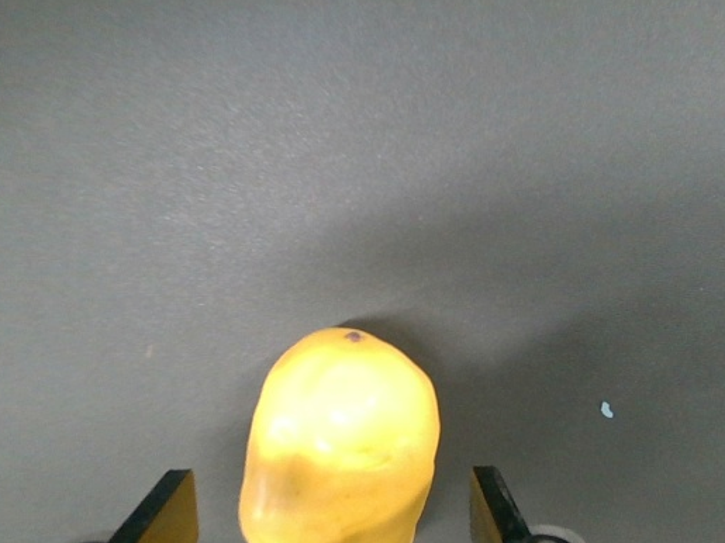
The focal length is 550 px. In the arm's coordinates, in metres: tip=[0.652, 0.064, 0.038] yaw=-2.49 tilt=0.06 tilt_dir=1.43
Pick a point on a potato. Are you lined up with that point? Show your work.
Potato: at (342, 453)
Spot straight below the gripper: (334, 510)
Gap right in the image ~ 0.004 m
Gap up in the image ~ 0.021 m
Image right, in the arm's axes = (cos(yaw), sin(yaw)) = (cos(-2.49), sin(-2.49)) = (-0.795, -0.606)
Image up, in the arm's axes = (-sin(yaw), cos(yaw)) = (0.606, -0.795)
Move = gap right * image right + gap up * image up = 0.004 * (-0.795, -0.606) + 0.021 * (0.606, -0.795) = (0.010, -0.019) m
Target = tip + move = (0.652, 0.064) + (0.010, -0.019) = (0.662, 0.045) m
Length of the move = sqrt(0.010**2 + (-0.019)**2) = 0.021 m
Lined up (within 0.02 m)? 0.021 >= 0.02, so no
